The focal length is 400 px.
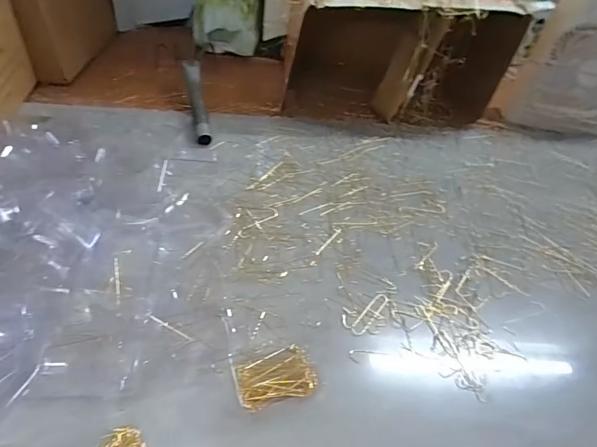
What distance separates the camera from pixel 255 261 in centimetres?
46.9

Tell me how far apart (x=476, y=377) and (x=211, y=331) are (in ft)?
0.861

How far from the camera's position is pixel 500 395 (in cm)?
39.4

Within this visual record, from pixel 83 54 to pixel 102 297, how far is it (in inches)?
23.00

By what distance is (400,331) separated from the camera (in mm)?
433

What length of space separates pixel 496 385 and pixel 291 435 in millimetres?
204

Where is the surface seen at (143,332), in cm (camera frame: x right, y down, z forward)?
(-15.4, 10.8, 38.5)

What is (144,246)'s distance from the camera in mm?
432

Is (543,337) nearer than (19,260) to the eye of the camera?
No

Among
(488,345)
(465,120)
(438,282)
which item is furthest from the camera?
(465,120)

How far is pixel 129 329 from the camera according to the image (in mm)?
384

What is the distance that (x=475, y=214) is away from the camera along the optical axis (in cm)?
58.3

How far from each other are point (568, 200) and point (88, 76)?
0.842 m

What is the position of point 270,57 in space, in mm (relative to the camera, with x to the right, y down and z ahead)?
(-64, -364, 879)

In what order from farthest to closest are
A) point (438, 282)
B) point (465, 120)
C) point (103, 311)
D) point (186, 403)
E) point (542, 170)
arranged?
point (465, 120) > point (542, 170) > point (438, 282) > point (103, 311) > point (186, 403)

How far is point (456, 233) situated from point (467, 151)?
0.218 m

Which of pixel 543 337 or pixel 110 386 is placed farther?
pixel 543 337

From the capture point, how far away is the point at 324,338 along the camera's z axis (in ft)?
1.344

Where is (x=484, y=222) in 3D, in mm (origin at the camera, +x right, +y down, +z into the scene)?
(252, -1, 572)

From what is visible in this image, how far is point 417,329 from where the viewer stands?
43.6 cm

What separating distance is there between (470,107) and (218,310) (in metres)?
0.582

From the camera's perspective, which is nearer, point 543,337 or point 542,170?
point 543,337

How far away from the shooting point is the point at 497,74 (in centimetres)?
68.8
